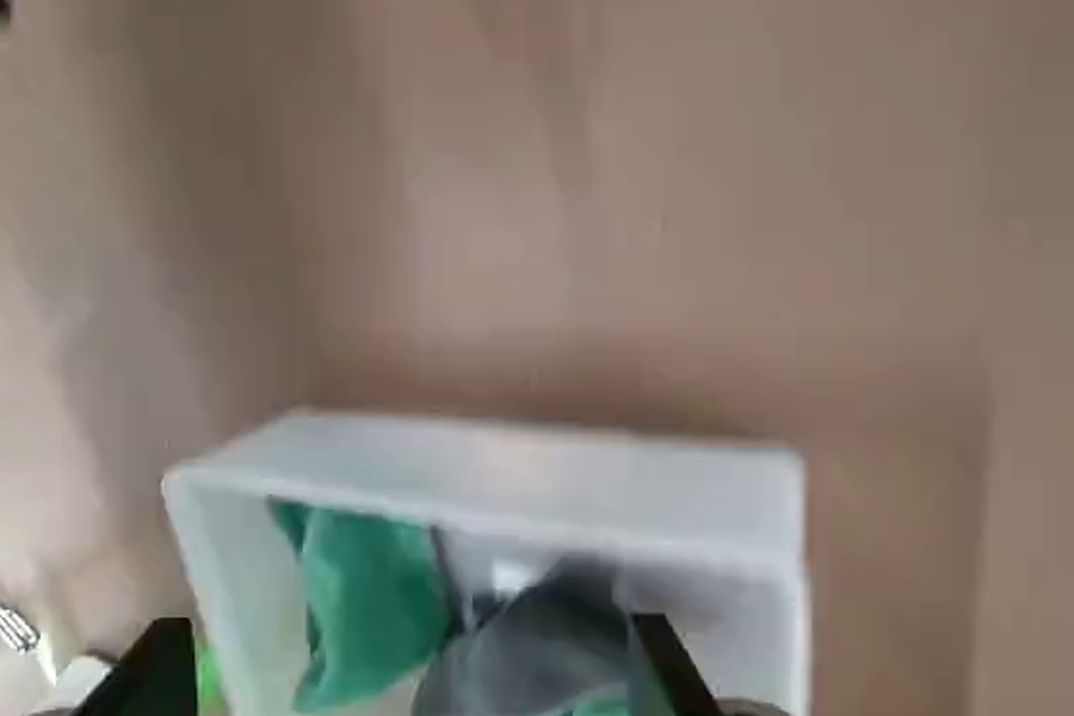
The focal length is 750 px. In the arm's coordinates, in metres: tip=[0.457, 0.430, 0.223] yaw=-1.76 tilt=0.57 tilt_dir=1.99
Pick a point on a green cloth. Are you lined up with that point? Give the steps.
Green cloth: pixel (376, 601)
Going straight down, the gripper lands at: (671, 297)
Offset right in the image: about -0.142 m
Offset up in the image: about -0.202 m
Image right, in the arm's axes = (cos(yaw), sin(yaw)) = (cos(-1.76), sin(-1.76)) = (-0.188, -0.982)
Image up, in the arm's axes = (-sin(yaw), cos(yaw)) = (0.982, -0.188)
Move = offset right * image right + offset up * image up = -0.142 * (-0.188, -0.982) + (-0.202) * (0.982, -0.188) = (-0.172, 0.177) m
Target = tip + move = (0.457, 0.430) + (-0.172, 0.177) = (0.285, 0.607) m
Distance to move = sqrt((-0.172)^2 + 0.177^2) = 0.247 m
Lined up (within 0.02 m)? 0.247 >= 0.02, so no
